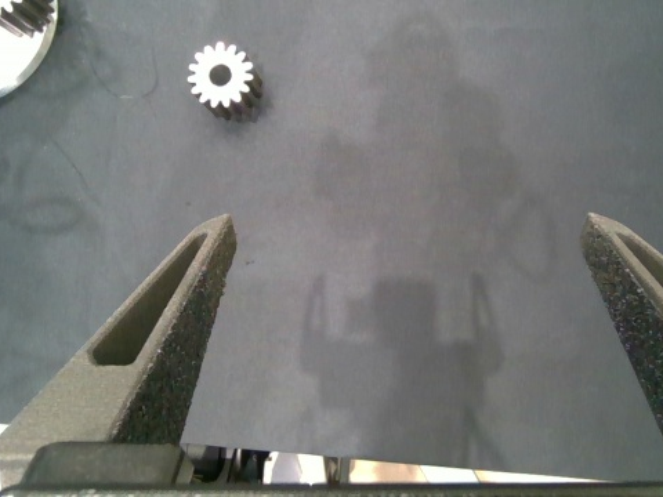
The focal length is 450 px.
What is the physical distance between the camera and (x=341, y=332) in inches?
11.78

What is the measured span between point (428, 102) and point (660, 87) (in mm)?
157

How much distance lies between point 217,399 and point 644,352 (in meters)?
0.27

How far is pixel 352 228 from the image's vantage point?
11.89 inches

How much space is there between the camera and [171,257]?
4.16 inches

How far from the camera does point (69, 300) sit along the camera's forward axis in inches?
12.61

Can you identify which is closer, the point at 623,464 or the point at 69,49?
the point at 623,464

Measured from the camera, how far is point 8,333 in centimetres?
32.4

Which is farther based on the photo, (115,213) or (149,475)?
(115,213)

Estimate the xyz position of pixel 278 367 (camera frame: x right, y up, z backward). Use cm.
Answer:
(-3.5, -8.0, -30.3)

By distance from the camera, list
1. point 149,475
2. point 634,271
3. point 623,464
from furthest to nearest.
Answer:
point 623,464, point 634,271, point 149,475

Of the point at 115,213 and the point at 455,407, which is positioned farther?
the point at 115,213

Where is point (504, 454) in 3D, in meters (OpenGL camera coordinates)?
(0.113, -0.135, -0.283)

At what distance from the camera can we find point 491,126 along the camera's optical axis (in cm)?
29.6

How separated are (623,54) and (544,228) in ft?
0.43

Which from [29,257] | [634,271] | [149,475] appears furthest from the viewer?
[29,257]

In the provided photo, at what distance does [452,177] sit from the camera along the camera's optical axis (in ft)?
0.97

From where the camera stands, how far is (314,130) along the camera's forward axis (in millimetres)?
308

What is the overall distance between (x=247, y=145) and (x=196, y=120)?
4.0 centimetres

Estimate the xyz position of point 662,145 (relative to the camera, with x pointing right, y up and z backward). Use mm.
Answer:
(222, 69, -283)

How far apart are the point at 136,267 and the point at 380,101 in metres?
0.20

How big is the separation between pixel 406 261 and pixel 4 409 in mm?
291

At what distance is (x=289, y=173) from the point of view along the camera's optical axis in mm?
309
